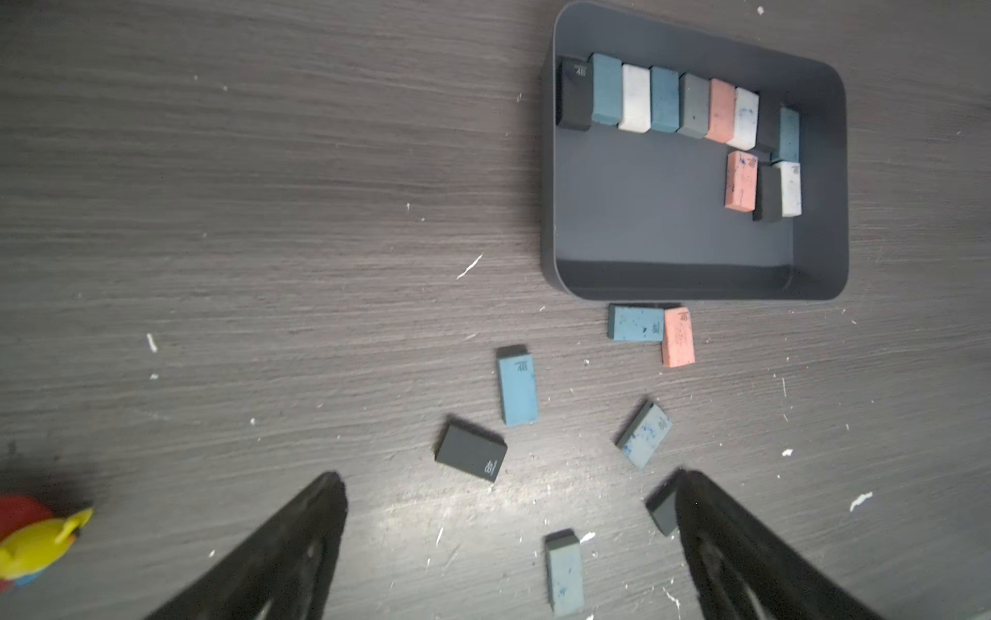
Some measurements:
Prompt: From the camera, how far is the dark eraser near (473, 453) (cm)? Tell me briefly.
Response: 23.4 cm, roughly.

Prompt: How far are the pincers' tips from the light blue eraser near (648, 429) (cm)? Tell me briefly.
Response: My estimate: 21.4 cm.

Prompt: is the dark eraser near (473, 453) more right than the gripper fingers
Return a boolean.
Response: False

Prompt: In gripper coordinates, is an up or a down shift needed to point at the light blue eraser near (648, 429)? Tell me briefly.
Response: It's down.

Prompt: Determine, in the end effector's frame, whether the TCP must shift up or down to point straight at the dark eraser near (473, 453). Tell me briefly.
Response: The gripper should go down.

